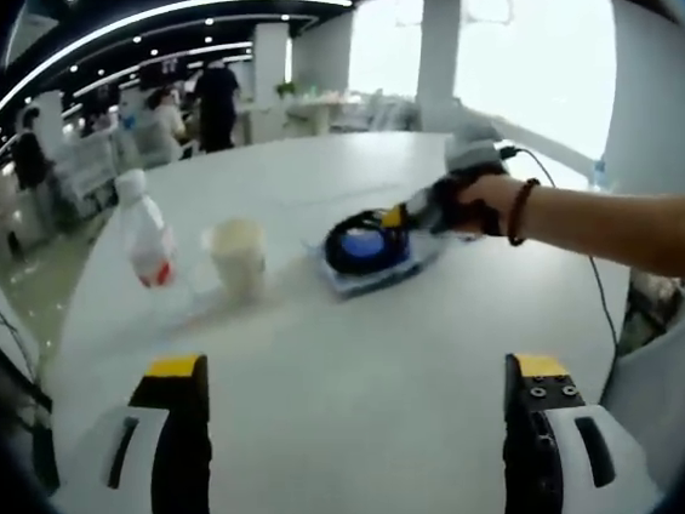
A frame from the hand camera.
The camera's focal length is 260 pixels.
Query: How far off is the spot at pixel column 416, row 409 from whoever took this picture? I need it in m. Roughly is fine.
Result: 0.2m
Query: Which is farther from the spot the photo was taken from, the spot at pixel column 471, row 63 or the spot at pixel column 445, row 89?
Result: The spot at pixel column 445, row 89
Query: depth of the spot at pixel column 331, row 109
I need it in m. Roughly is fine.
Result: 3.0m
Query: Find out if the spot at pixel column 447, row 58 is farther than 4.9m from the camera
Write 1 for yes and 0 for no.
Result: 0
